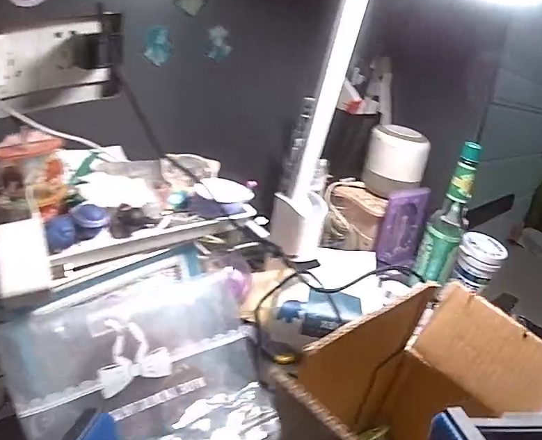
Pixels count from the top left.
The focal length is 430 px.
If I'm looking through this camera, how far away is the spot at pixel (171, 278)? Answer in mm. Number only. 385
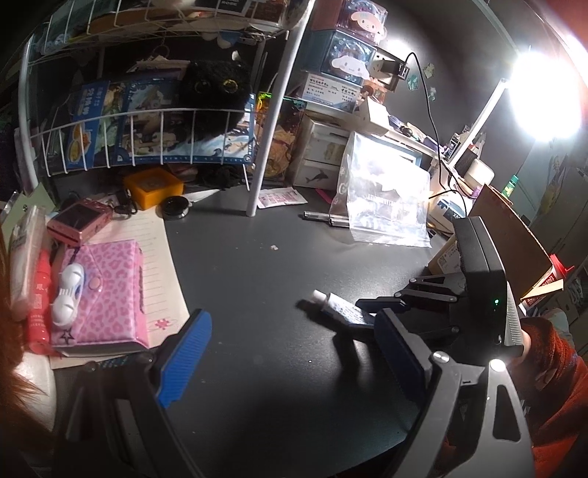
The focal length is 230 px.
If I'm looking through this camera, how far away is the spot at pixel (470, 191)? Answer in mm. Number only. 526
